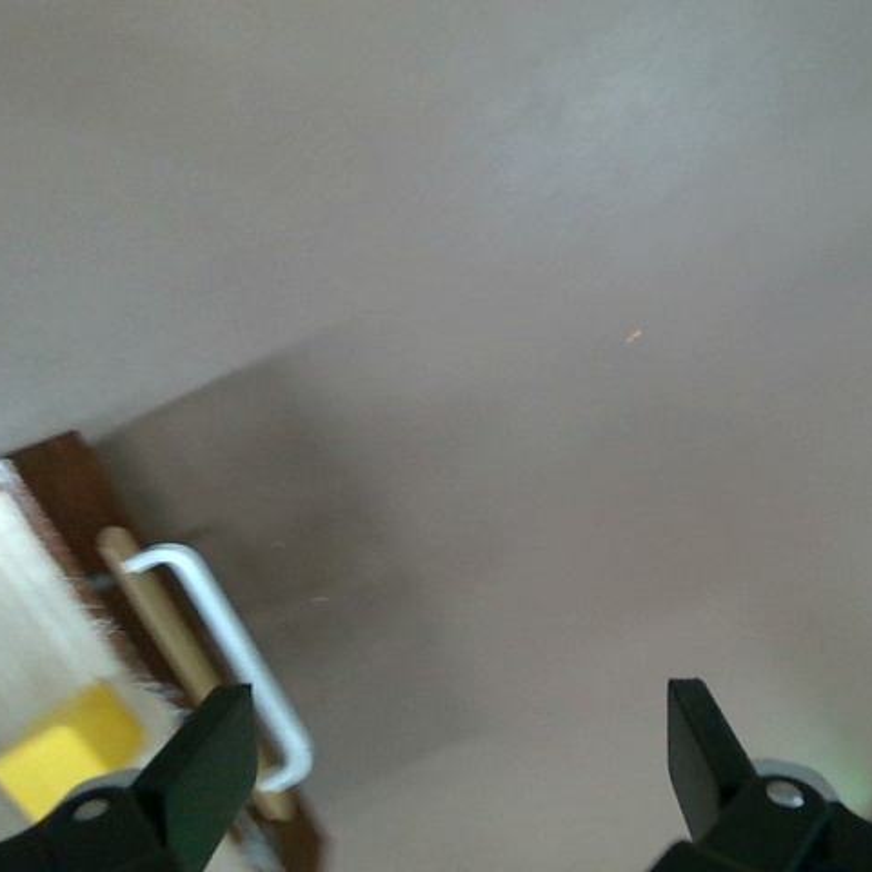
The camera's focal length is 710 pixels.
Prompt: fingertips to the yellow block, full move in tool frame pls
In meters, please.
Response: left: 0.219, down: 0.131, forward: 0.212

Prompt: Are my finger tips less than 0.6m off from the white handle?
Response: Yep.

